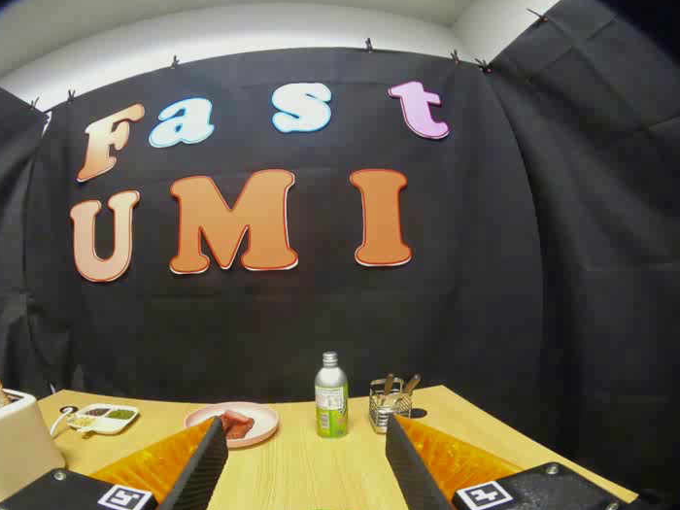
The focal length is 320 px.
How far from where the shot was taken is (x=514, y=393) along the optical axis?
2.430ft

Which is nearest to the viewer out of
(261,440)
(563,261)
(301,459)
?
(301,459)

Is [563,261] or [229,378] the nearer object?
[563,261]

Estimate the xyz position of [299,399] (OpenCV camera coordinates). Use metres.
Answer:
(-0.109, 0.472, 0.819)

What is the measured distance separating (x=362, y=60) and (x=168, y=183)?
833mm

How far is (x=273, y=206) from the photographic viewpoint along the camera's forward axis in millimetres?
869

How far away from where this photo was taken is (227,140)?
2.932 feet

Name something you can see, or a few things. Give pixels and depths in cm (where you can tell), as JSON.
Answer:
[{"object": "pink plate", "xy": [264, 425]}, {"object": "small white divided dish", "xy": [102, 421], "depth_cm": 46.5}, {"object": "green-labelled bottle", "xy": [331, 396], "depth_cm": 53.0}, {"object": "table", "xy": [299, 483], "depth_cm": 36.7}]

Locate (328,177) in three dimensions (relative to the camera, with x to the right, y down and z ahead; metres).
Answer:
(-0.028, -0.256, 0.889)

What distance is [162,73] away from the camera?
0.927 meters

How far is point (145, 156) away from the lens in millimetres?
882

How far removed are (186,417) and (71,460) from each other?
1.107ft

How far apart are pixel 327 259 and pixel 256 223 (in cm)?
22.8

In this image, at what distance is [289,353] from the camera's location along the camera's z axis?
2.735 feet

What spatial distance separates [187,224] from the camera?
0.853m

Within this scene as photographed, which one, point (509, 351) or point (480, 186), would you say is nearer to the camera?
point (509, 351)

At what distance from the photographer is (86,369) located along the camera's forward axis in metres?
0.793

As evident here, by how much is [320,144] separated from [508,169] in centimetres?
56.7
